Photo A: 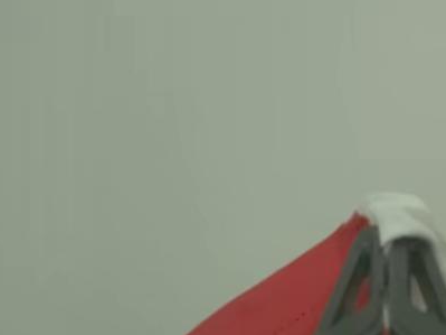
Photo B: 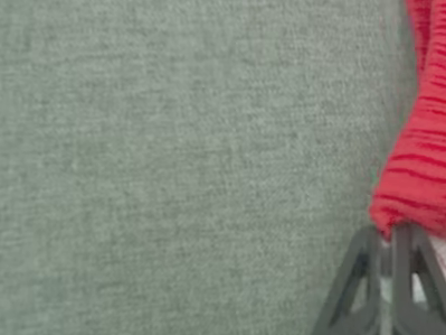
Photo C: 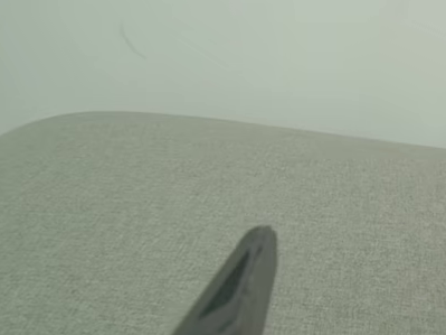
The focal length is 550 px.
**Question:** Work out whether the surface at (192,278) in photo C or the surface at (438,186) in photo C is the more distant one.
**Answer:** The surface at (438,186) in photo C is further.

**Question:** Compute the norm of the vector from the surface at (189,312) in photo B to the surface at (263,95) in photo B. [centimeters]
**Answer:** Roughly 5.9cm in a straight line.

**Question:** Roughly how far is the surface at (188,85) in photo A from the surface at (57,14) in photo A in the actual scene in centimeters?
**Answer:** Roughly 10.8cm.

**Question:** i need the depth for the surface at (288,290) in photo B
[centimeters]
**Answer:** The depth is 12.8cm.

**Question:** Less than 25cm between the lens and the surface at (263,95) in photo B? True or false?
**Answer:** True

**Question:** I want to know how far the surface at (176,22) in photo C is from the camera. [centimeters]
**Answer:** 68.3cm, roughly.

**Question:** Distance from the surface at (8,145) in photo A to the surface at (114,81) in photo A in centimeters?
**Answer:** The distance is about 9.3cm.

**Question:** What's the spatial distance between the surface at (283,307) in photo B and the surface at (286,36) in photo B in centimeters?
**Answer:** Around 7.6cm.

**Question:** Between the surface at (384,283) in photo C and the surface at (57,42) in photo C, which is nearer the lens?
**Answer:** The surface at (384,283) in photo C is closer.

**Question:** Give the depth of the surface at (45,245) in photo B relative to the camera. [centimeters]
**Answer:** The camera is 13.7cm from the surface at (45,245) in photo B.

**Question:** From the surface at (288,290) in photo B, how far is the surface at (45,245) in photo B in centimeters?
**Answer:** Straight line: 5.6cm.

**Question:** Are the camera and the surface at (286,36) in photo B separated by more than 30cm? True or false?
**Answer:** False

